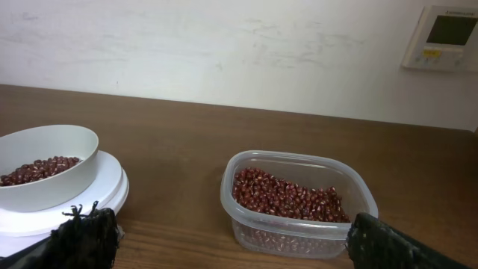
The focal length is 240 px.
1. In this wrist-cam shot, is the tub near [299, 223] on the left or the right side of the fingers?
right
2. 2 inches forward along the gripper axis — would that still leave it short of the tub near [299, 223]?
yes
